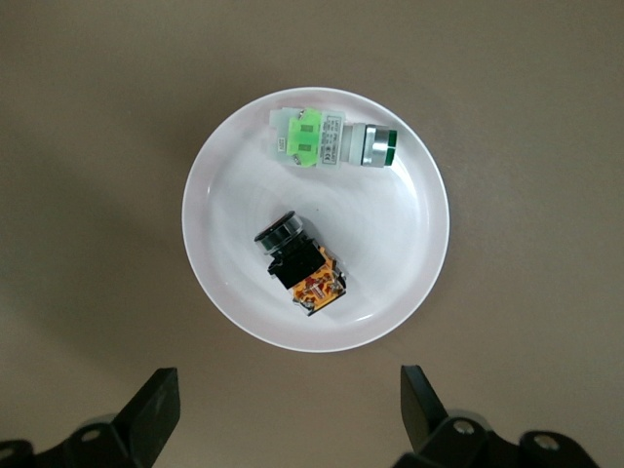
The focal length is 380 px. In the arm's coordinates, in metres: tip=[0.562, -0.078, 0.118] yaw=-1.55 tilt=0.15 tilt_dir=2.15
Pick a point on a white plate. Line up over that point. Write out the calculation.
White plate: at (380, 218)
Spot straight below the gripper: (314, 295)
Error right in the image ≈ 0.044 m
Error up in the image ≈ 0.049 m
Image right, in the arm's axes = (cos(yaw), sin(yaw)) = (cos(-1.55), sin(-1.55)) = (0.021, -1.000)
Image up, in the arm's axes = (-sin(yaw), cos(yaw)) = (1.000, 0.021)
Move = error right × image right + error up × image up = 0.044 × (0.021, -1.000) + 0.049 × (1.000, 0.021) = (0.050, -0.043) m
Goal = tip + move = (0.562, -0.078) + (0.050, -0.043) = (0.612, -0.121) m
Distance to move = √(0.050² + (-0.043)²) = 0.066 m
Lined up before the move (within 0.02 m)? 0.066 ≥ 0.02, so no
